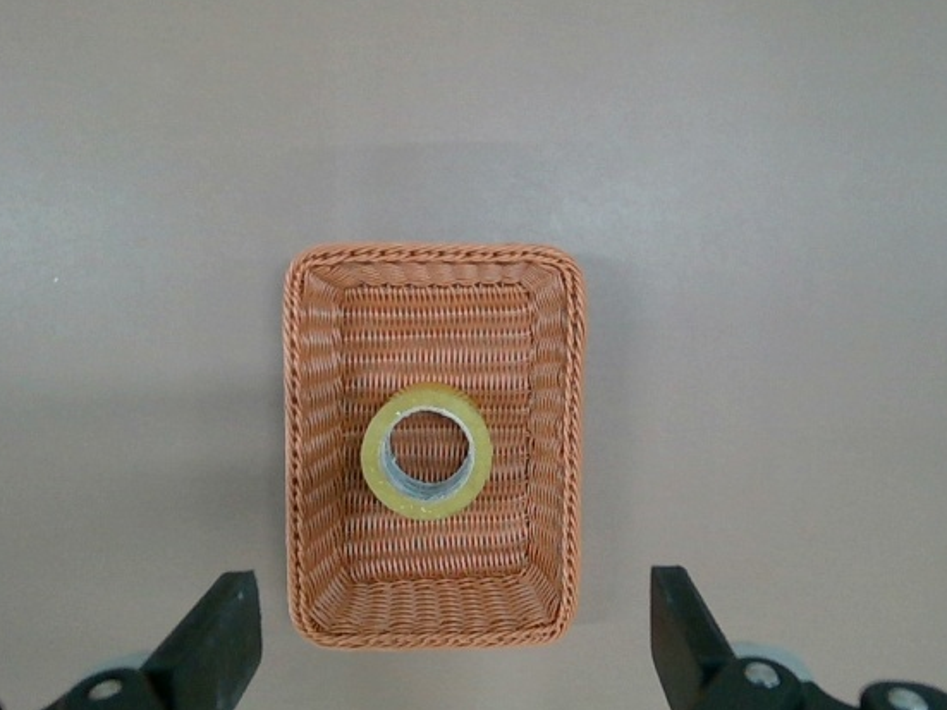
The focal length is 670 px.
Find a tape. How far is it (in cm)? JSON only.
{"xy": [416, 499], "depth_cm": 57.5}
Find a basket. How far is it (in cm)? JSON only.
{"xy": [485, 322], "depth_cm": 60.3}
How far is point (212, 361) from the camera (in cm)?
59.8
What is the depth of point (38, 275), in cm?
58.4
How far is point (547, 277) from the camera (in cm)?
56.2
